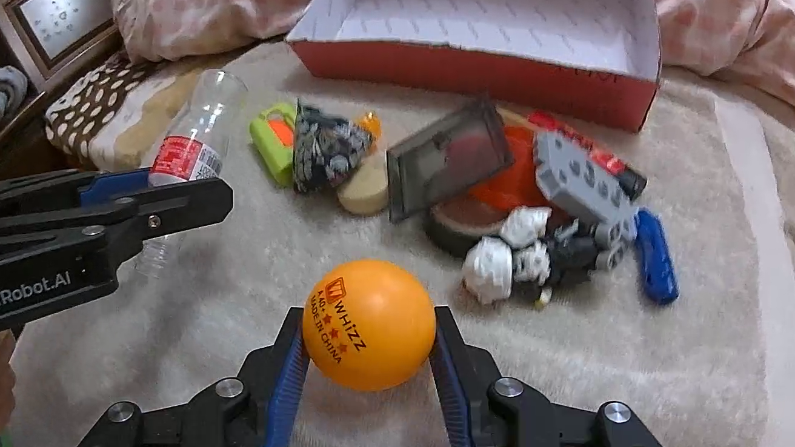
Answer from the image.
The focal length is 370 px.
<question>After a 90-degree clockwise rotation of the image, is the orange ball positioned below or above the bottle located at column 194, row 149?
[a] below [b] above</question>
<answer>[a] below</answer>
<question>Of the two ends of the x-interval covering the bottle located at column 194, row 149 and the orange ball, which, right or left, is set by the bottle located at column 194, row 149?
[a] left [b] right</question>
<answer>[a] left</answer>
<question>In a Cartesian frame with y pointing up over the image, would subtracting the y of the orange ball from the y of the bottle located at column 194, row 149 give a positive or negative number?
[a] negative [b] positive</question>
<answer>[b] positive</answer>
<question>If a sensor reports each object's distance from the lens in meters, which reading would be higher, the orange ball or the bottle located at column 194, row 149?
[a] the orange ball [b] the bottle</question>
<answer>[b] the bottle</answer>
